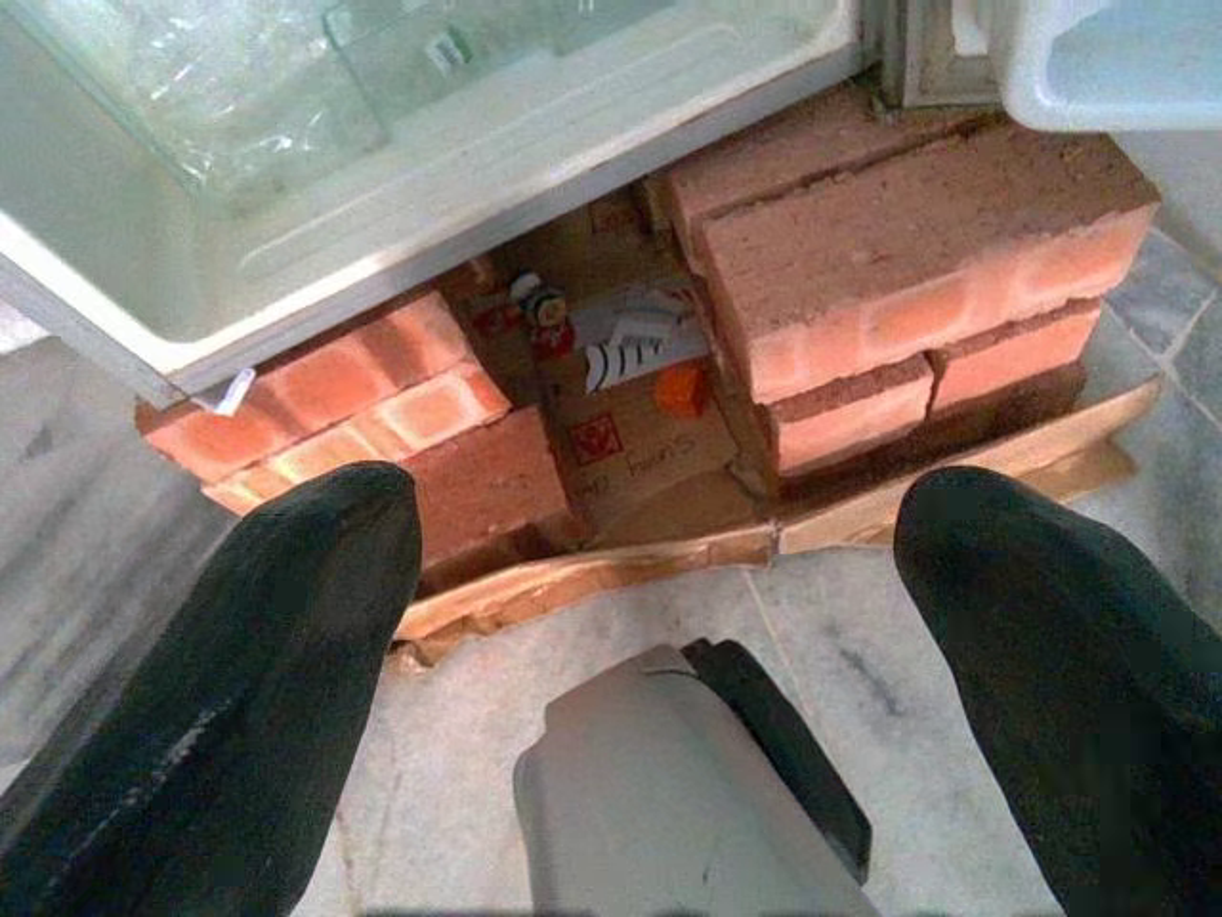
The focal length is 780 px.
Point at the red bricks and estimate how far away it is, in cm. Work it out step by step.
Location: (898, 247)
Endpoints: (901, 155), (961, 338)
Size in the image = √((961 − 901)² + (338 − 155)²) = 193 px
Real size ≈ 9.9 cm
Distance from the camera = focal length × real size ÷ size in the image = 780 × 9.9 ÷ 193 = 40.0 cm
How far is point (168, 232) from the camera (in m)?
0.415
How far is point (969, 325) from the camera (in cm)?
39.8
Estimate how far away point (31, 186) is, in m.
0.339
